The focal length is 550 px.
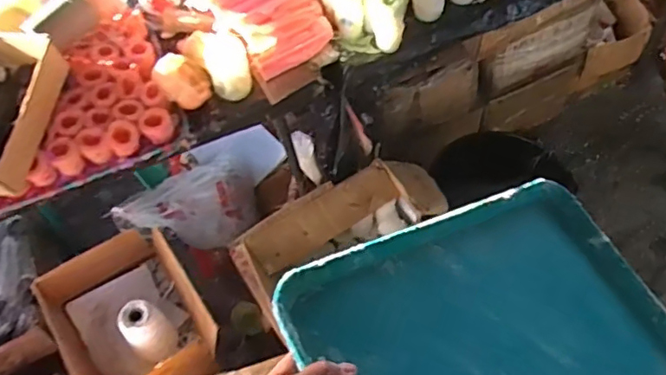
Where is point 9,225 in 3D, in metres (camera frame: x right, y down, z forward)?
(-0.772, 0.093, 1.386)

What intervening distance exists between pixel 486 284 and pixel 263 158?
961 millimetres

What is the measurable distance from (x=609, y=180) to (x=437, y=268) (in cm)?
122.4

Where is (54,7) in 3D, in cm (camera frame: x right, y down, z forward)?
(-47.5, -31.0, 99.4)

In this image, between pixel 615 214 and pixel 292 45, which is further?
pixel 615 214

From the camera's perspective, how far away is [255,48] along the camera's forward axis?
3.359ft

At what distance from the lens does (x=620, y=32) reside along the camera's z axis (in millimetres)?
1688

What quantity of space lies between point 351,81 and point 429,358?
0.635 meters

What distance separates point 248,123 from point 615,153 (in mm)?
1181

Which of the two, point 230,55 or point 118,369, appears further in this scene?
point 118,369

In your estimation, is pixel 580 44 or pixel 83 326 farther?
pixel 580 44

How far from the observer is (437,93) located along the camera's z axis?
1.386m

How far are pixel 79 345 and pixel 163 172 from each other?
1.641 ft

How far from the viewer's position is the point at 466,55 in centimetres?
135.1

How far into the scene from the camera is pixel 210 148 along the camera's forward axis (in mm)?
1567

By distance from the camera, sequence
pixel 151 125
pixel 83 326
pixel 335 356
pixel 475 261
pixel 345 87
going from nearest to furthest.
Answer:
pixel 335 356 → pixel 475 261 → pixel 151 125 → pixel 345 87 → pixel 83 326

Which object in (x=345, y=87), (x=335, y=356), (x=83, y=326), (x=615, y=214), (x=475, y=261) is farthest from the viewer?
(x=615, y=214)

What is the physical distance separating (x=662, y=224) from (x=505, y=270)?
3.746 ft

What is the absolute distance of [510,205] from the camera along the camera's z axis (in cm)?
66.3

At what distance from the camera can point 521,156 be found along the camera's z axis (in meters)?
1.343

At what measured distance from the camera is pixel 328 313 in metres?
0.510

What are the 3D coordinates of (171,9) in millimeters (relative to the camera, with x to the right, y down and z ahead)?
(-302, -336, 1075)

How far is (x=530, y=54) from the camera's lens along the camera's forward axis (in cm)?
146.2
